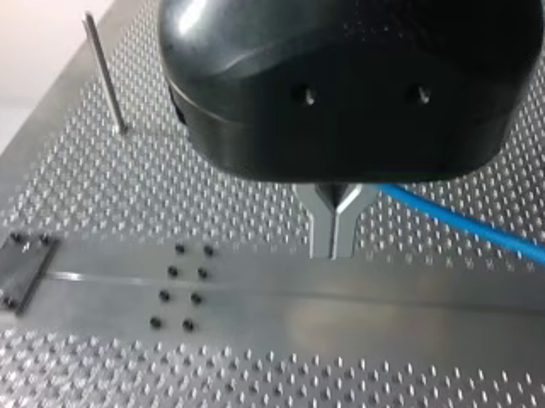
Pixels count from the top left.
1. Quick one: how much further out is the spot at pixel column 60, row 119 than the spot at pixel column 254, row 323?
[A] 228 millimetres
[B] 502 millimetres
A
2. Quick one: how much further out is the spot at pixel column 41, row 113 than the spot at pixel column 421, row 233?
[A] 278 millimetres
[B] 168 millimetres
B
3. Quick one: how much further out is the spot at pixel column 51, row 29 than the spot at pixel column 503, row 267?
[A] 8034 millimetres
[B] 4190 millimetres
[C] 2185 millimetres
[D] 1140 millimetres
D
4. What's the distance to the spot at pixel column 401, row 345 from the camera position?
[A] 454 millimetres
[B] 845 millimetres
A
